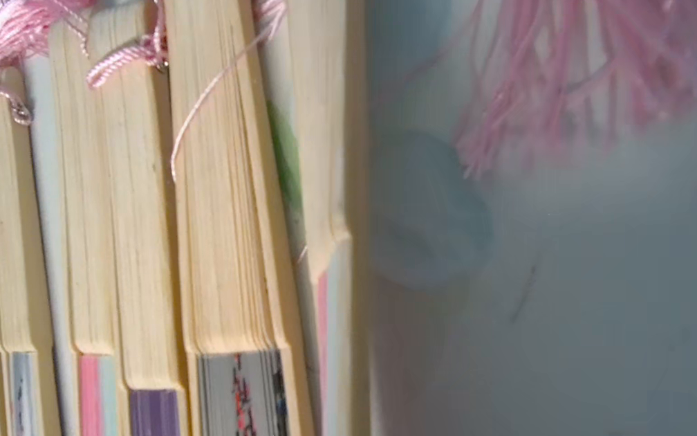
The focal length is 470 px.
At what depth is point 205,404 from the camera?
0.405 ft

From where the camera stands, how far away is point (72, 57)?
16.7 cm

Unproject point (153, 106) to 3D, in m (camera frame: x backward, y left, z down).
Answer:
(-0.140, 0.057, -0.029)

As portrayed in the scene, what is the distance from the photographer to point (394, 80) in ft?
0.36

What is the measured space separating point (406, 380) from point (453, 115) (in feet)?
0.17

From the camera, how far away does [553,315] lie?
0.279 ft

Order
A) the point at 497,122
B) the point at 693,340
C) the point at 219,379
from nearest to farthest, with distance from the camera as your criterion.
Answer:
1. the point at 693,340
2. the point at 497,122
3. the point at 219,379

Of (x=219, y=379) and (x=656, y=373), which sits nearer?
(x=656, y=373)

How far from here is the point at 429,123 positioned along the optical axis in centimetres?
10.3

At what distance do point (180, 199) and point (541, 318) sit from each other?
9.7cm

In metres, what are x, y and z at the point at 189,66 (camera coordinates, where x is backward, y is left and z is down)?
(-0.132, 0.043, -0.037)

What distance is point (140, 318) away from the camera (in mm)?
139

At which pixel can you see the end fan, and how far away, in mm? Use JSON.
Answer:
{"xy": [338, 147], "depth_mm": 95}

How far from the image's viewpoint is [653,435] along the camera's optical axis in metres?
0.07

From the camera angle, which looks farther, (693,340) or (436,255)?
(436,255)

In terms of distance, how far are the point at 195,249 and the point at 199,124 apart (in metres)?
0.03

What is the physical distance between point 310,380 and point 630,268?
0.07 metres

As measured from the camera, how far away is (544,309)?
0.09 meters
